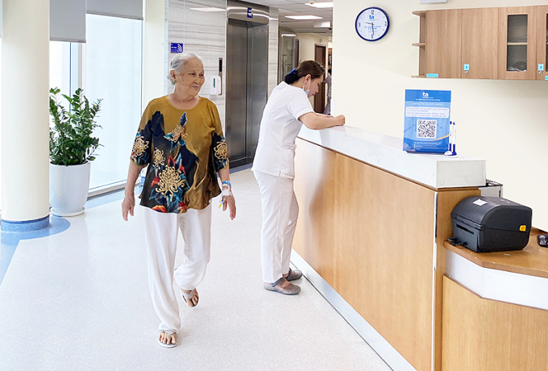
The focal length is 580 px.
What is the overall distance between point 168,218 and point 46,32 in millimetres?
3471

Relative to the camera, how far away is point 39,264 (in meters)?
4.98

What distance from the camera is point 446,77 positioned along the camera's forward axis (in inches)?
235

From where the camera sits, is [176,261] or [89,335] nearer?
[89,335]

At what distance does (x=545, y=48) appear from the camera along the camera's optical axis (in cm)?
546

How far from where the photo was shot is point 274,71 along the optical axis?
11438mm

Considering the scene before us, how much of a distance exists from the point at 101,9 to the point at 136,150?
194 inches

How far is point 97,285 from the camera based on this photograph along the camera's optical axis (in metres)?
4.50

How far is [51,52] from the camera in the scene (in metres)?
7.29

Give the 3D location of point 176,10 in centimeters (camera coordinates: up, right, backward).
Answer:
(258, -143, -846)

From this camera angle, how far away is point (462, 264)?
8.69 feet

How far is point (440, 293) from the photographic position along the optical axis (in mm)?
2752

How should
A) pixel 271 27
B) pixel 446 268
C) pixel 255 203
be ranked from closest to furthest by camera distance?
pixel 446 268 < pixel 255 203 < pixel 271 27

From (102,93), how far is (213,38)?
2197 mm

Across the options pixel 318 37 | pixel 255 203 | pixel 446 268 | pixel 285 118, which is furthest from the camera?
pixel 318 37

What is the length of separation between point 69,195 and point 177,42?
3.10 metres

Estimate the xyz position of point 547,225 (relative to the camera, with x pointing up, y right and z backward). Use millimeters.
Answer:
(-426, 2921, -6145)

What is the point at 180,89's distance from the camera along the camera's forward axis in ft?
11.2

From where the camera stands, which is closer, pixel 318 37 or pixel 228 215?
pixel 228 215

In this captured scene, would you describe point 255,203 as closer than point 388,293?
No

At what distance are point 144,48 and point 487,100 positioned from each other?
4930 millimetres

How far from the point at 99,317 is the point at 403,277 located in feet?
6.86

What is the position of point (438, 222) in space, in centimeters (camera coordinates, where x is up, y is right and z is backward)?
(-17, 78, -272)
